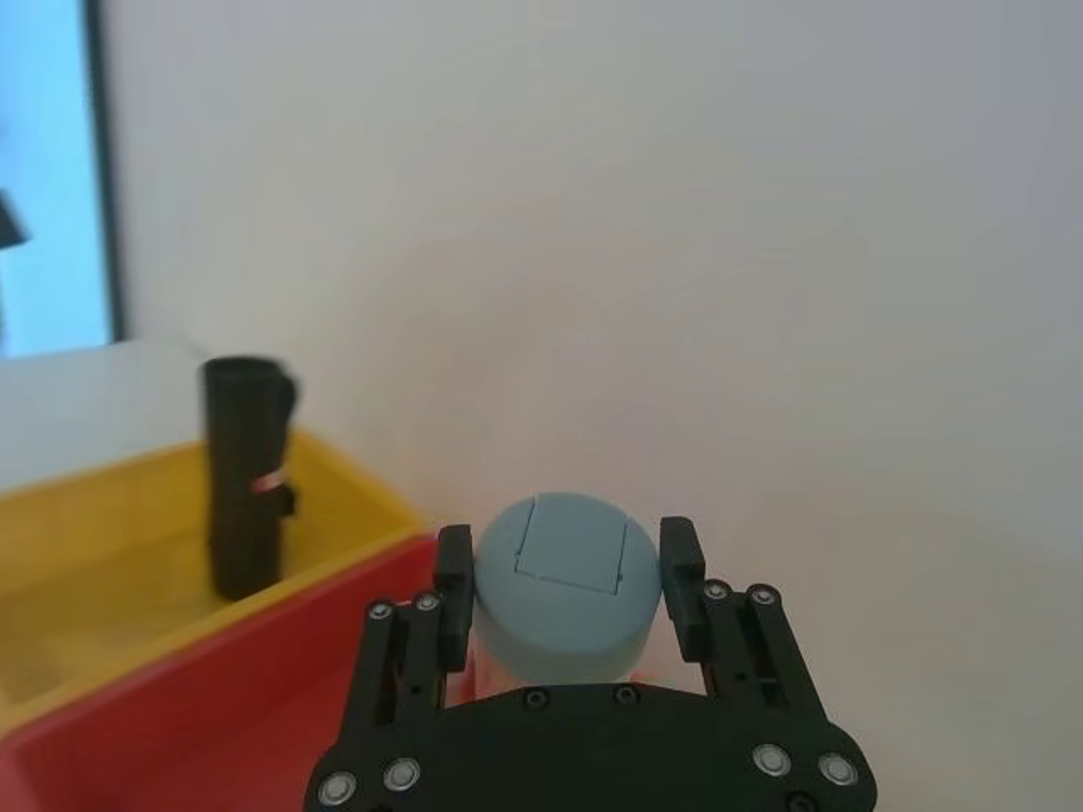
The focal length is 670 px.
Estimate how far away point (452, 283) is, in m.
0.448
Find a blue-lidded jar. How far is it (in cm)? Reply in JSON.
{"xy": [566, 584], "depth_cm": 16.0}
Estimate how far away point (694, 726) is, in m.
0.114
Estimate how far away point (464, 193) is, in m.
0.411
